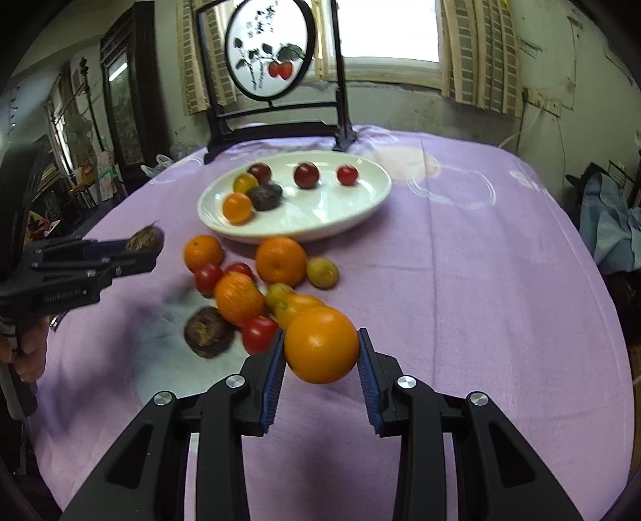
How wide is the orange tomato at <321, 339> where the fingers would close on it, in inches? 1.3 inches
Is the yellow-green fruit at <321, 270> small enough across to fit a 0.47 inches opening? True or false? false
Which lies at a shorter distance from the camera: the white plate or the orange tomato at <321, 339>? the orange tomato
